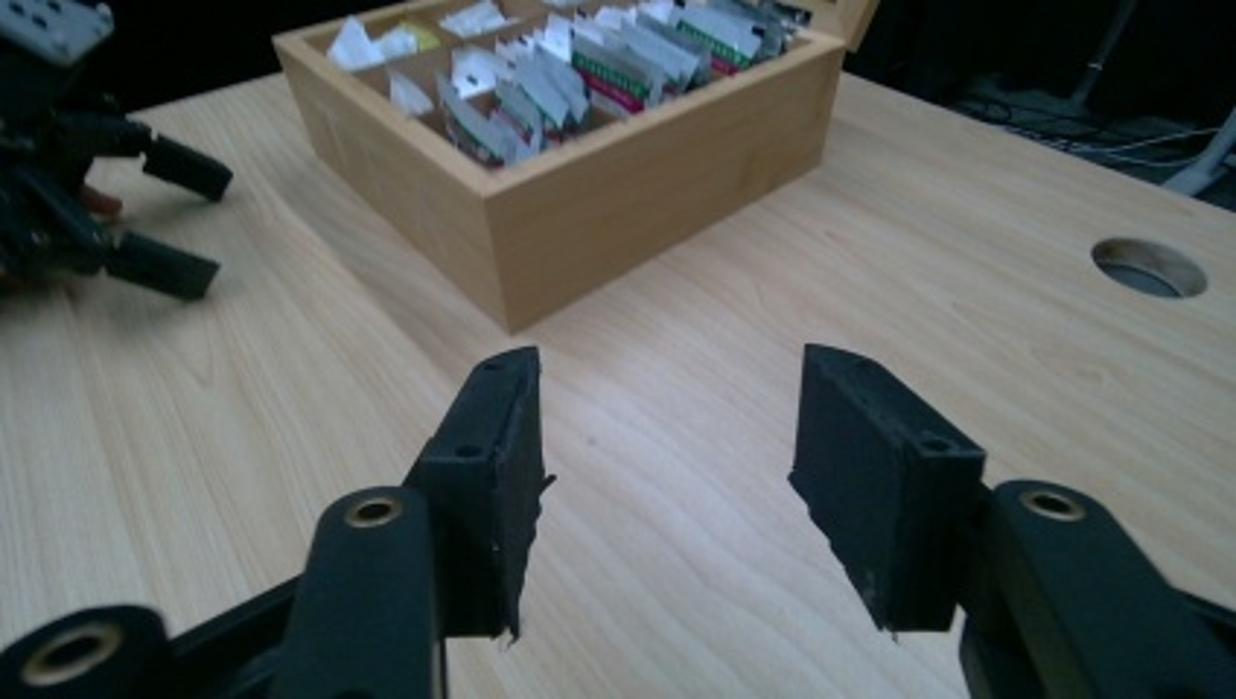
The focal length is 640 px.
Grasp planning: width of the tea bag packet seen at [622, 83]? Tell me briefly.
The tea bag packet seen at [622, 83]: about 1.3 inches.
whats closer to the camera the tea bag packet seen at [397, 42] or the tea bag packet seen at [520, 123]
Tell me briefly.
It's the tea bag packet seen at [520, 123].
